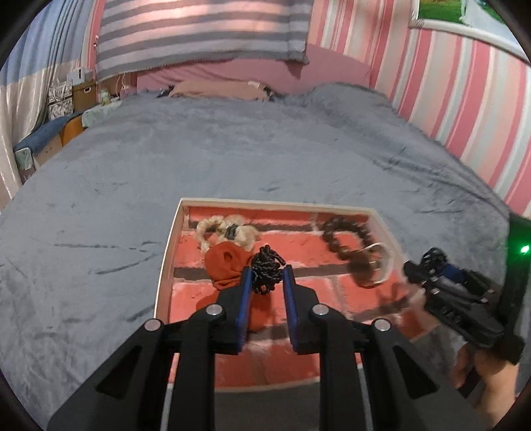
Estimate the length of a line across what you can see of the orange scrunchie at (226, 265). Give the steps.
Physical size ≈ 4.7 cm
Opposite edges: (212, 284), (236, 244)
Apparent size = √((236 − 212)² + (284 − 244)²) = 47 px
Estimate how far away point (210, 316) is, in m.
0.072
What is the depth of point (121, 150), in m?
0.438
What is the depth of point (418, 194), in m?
0.474
